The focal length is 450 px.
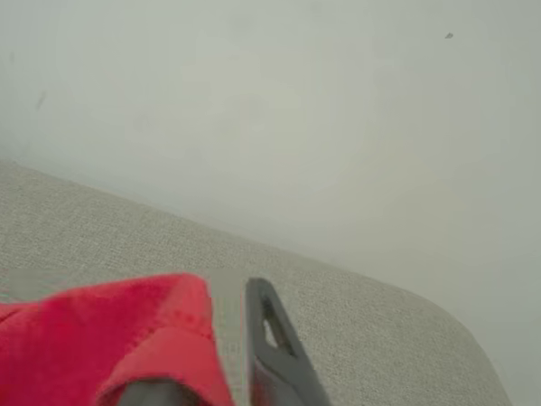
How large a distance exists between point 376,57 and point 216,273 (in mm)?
270

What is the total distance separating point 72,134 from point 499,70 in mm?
445

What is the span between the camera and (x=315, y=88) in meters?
0.478

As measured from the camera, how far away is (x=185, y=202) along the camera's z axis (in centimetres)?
53.0

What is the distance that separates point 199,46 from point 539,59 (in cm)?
32.8

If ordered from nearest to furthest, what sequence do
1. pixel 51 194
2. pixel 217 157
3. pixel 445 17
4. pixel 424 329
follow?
pixel 51 194, pixel 424 329, pixel 445 17, pixel 217 157

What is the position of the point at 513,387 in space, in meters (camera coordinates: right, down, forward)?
(0.359, 0.270, 0.635)

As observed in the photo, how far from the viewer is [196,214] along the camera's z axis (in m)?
0.536

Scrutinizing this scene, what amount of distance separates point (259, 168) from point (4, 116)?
28.8cm

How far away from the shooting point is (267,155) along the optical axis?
50.7cm

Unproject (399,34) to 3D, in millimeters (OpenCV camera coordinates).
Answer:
(121, -156, 458)

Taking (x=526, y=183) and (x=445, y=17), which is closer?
(x=445, y=17)

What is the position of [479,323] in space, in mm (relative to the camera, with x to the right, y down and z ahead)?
(279, 160, 590)

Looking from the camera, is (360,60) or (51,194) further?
(360,60)

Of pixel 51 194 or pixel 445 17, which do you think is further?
pixel 445 17

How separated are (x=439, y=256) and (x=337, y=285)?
0.211 metres

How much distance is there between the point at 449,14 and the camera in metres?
0.451

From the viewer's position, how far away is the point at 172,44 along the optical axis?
0.464 metres

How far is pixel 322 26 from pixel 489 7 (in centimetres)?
15.1

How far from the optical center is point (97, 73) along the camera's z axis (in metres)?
0.475

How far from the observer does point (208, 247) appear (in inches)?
14.66

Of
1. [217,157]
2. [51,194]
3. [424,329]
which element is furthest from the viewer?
[217,157]

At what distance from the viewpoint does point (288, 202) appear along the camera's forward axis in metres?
0.529
